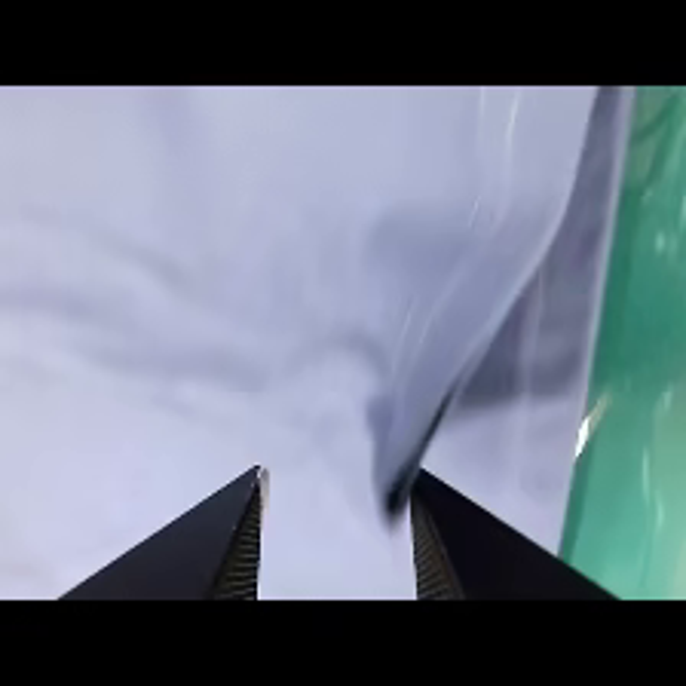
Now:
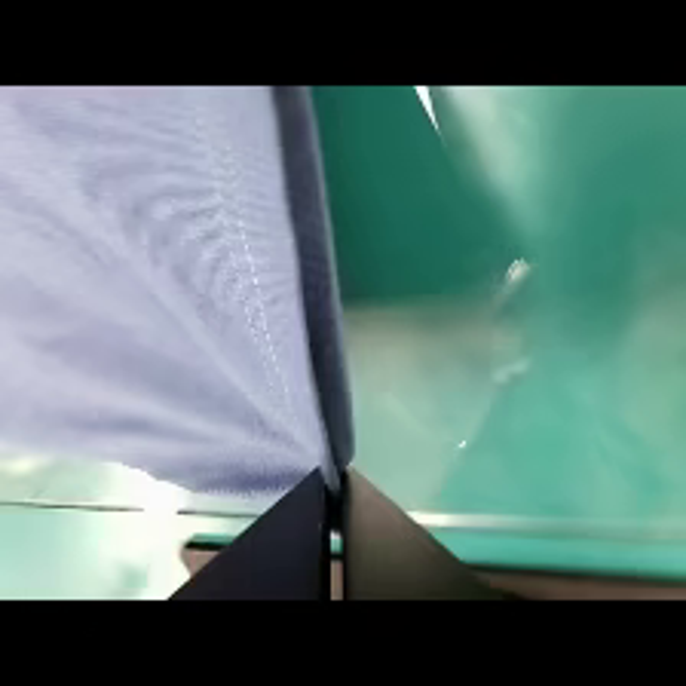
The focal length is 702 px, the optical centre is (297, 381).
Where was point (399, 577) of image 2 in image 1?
on the gripper
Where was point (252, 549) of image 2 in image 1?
on the gripper
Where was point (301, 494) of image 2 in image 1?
on the gripper
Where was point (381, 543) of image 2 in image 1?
on the gripper
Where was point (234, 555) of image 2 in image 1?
on the gripper
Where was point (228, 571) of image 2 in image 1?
on the gripper
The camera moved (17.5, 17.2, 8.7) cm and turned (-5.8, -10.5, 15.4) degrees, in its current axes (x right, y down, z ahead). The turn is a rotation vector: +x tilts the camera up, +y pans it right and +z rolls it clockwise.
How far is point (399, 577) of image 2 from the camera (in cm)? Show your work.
In image 1: it moves with the camera, so can't triangulate
Estimated depth ≈ 11.3 cm
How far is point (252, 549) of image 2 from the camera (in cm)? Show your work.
In image 1: it moves with the camera, so can't triangulate
Estimated depth ≈ 12.0 cm
